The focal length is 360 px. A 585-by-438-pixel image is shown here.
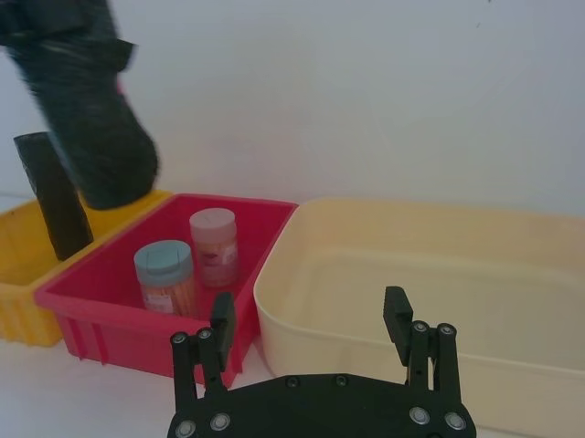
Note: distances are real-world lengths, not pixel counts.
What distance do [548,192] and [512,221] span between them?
75mm

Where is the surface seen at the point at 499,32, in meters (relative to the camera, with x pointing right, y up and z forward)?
(0.209, 0.186, 0.353)

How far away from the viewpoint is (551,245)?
379 mm

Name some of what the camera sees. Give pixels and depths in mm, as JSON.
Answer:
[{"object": "cream tub", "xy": [458, 274], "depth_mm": 395}]

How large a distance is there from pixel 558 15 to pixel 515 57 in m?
0.043

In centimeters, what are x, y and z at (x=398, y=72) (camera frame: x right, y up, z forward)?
(12.1, 16.4, 39.9)

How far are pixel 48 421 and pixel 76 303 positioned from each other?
0.085 m

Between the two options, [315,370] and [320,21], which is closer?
[315,370]

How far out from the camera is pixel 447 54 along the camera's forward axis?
1.235 feet

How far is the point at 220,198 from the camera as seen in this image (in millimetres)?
438

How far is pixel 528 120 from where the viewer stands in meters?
0.382

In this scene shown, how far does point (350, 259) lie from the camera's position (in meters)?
0.425

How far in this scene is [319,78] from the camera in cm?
42.5

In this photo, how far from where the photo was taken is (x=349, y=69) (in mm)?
412

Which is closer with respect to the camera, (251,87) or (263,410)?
(263,410)

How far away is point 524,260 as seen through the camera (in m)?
0.390

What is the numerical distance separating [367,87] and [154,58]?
10.78 inches

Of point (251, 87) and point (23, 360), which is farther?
point (251, 87)
